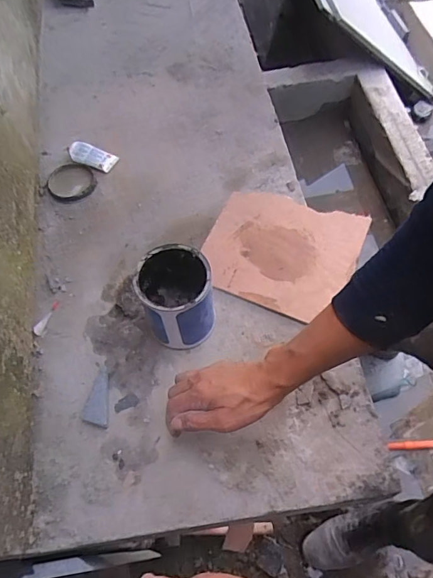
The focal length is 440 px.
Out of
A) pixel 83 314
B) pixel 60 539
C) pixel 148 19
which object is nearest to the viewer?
pixel 60 539

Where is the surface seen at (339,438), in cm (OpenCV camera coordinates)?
(16.3, 19.8, 56.5)

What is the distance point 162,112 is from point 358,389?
65.5 centimetres

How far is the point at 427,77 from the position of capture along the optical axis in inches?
81.35

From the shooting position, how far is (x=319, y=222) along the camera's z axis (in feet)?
2.41

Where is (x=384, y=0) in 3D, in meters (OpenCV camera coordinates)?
(0.873, -1.489, 2.381)

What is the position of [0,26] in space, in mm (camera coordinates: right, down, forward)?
(-385, -465, 800)

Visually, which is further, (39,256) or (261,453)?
(39,256)

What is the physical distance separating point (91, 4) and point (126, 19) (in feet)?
0.41

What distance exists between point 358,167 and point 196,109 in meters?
1.20

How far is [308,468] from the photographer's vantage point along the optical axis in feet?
1.80

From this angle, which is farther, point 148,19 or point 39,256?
point 148,19

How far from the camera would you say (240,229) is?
73.8cm

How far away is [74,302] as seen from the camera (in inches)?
27.24

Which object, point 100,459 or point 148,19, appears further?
point 148,19

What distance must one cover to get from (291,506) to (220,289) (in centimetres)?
32.1

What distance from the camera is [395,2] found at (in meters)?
2.34

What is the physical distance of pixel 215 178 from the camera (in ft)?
2.69

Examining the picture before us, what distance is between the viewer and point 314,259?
0.70 m

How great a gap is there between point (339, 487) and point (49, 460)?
1.248 ft

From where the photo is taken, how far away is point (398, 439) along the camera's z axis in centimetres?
132.3

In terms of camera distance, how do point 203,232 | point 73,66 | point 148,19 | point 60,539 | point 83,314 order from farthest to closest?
point 148,19
point 73,66
point 203,232
point 83,314
point 60,539

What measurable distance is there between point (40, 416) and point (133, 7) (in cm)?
100.4
